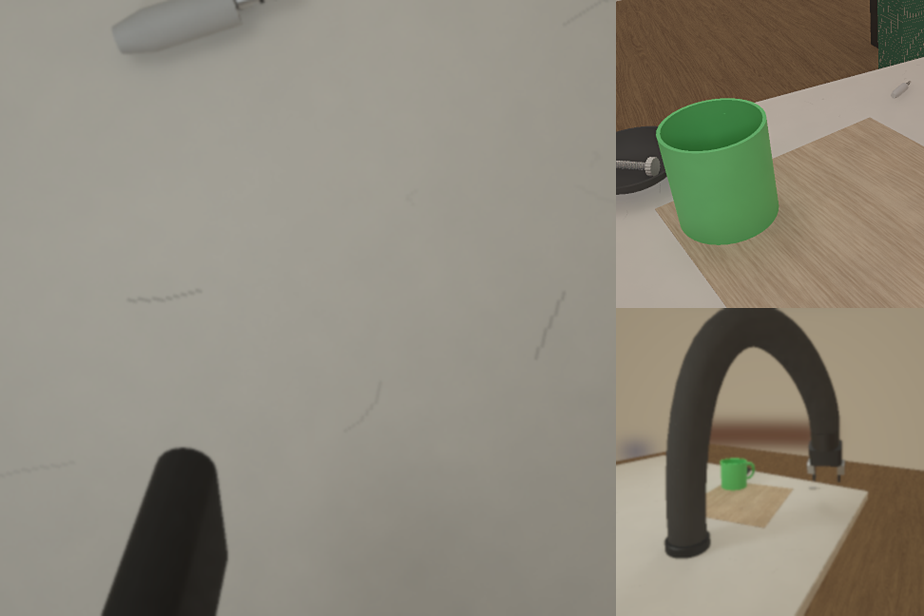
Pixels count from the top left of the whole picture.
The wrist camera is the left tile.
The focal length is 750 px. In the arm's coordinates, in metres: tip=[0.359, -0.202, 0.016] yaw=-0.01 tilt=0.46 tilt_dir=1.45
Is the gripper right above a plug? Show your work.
Plug: pixel (191, 16)
Going straight down, the gripper lands at: (407, 397)
Offset right in the picture ≈ -0.045 m
Offset up in the picture ≈ 0.084 m
Picture right, in the arm's axes = (cos(yaw), sin(yaw)) = (cos(-0.01), sin(-0.01)) = (1.000, -0.010)
Picture up, in the arm's axes = (-sin(yaw), cos(yaw)) = (0.010, 1.000)
Move = offset right × picture right + offset up × picture up = -0.045 × (1.000, -0.010) + 0.084 × (0.010, 1.000) = (-0.044, 0.084) m
Target = tip + move = (0.359, -0.202) + (-0.044, 0.084) = (0.315, -0.118) m
Distance to move = √((-0.044)² + 0.084²) = 0.095 m
Lined up (within 0.02 m)? 0.095 ≥ 0.02, so no
